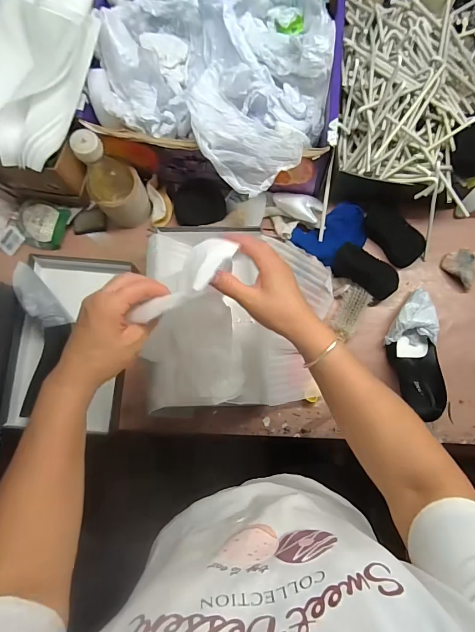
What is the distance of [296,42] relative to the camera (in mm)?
601

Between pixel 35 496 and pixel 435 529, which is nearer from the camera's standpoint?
pixel 435 529

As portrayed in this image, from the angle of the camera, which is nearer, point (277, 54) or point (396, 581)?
point (396, 581)

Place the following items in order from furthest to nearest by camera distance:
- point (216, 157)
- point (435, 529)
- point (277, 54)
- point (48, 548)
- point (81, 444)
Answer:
point (277, 54), point (216, 157), point (81, 444), point (48, 548), point (435, 529)

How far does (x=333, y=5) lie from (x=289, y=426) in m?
0.721

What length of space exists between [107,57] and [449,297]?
2.296 feet

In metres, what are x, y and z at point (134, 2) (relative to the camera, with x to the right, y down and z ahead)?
(-0.155, -0.489, 0.645)

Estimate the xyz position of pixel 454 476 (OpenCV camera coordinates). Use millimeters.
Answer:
(212, 158, 317)

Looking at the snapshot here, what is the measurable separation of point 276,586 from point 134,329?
25.7 cm

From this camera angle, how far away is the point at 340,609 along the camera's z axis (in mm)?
213

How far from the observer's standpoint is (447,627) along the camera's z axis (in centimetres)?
18.9

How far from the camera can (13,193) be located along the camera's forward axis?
0.737m

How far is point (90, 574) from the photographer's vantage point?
2.849 feet

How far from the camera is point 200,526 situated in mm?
402

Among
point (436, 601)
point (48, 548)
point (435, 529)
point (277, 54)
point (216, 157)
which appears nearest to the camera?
point (436, 601)

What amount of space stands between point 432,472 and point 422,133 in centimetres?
56.6

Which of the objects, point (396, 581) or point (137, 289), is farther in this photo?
point (137, 289)

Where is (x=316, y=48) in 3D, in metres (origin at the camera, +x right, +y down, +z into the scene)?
(0.126, -0.402, 0.583)

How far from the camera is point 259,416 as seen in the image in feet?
2.081

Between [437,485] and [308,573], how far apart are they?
0.514 ft

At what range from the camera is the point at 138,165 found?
675mm

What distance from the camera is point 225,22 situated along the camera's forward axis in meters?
0.604

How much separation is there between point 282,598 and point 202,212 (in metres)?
0.620
